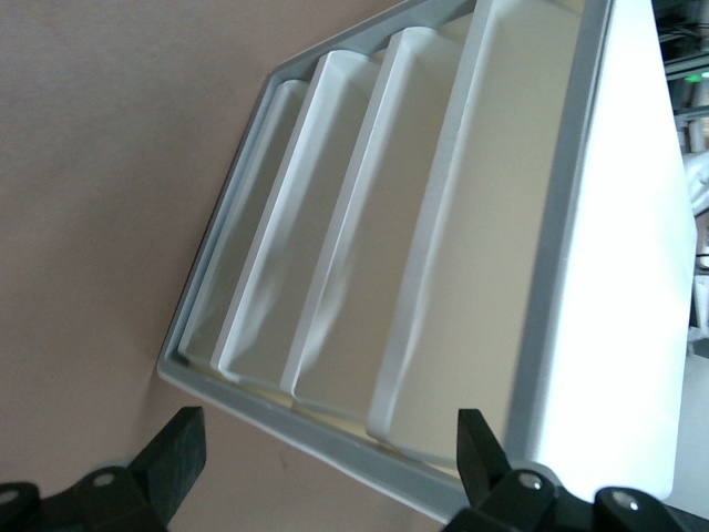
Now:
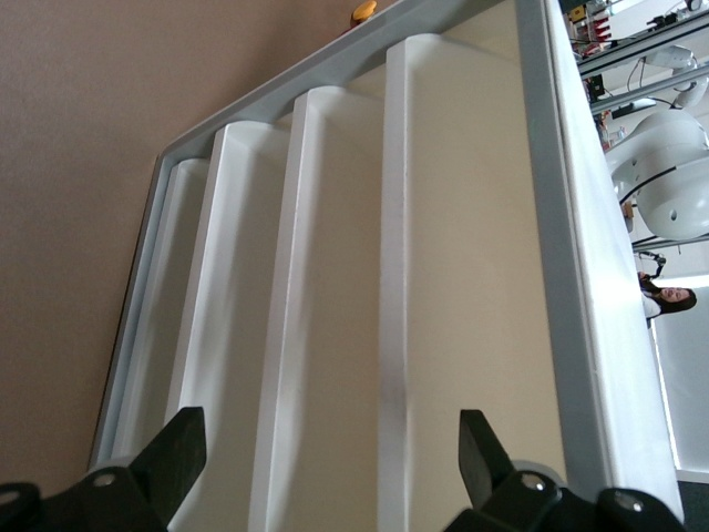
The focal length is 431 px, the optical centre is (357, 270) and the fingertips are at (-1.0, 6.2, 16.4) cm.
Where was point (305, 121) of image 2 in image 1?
[395, 58]
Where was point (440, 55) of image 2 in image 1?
[524, 8]
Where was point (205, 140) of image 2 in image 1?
[309, 63]
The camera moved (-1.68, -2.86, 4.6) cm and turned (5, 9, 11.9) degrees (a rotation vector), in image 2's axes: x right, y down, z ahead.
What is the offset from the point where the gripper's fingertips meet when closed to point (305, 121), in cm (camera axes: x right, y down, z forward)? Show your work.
Match in image 1: (395, 58)
Lens distortion: small
With the camera's turn undone = (395, 58) rotated by (-5, -9, -11.9) degrees = (288, 105)
Parallax in x = 288 - 305 = -17 px
Pixels from centre = 288 - 357 = -69 px
Depth = (focal length × move right - pixels from centre × move ahead) / parallax = (431 × (-1.68) - (-69) × 4.6) / (-17) = (-724.08 - (-317.4)) / (-17) = -406.68 / (-17) = 23.9 cm
Right of the camera = (x - centre x) × depth / focal length = (305 - 357) × 23.9 / 431 = -2.9 cm
Down from the camera = (y - centre y) × depth / focal length = (121 - 270) × 23.9 / 431 = -8.3 cm
From the fingertips = (right, down, depth) - fingertips = (-2.9, -8.3, 23.9) - (-1.0, 6.2, 16.4) = (-1.9, -14.5, 7.5) cm
Between the fingers? no
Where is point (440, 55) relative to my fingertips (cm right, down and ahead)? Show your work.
Match in image 1: (524, 8)
Lens distortion: small
With the camera's turn undone = (524, 8) rotated by (-5, -9, -11.9) degrees = (396, 46)
Parallax in x = 396 - 440 = -44 px
Pixels from centre = 396 - 357 = 39 px
Depth = (focal length × move right - pixels from centre × move ahead) / parallax = (431 × (-1.68) - 39 × 4.6) / (-44) = (-724.08 - 179.4) / (-44) = -903.48 / (-44) = 20.5 cm
Right of the camera = (x - centre x) × depth / focal length = (440 - 357) × 20.5 / 431 = 3.9 cm
Down from the camera = (y - centre y) × depth / focal length = (55 - 270) × 20.5 / 431 = -10.2 cm
From the fingertips = (right, down, depth) - fingertips = (3.9, -10.2, 20.5) - (-1.0, 6.2, 16.4) = (4.9, -16.4, 4.1) cm
Between the fingers? no
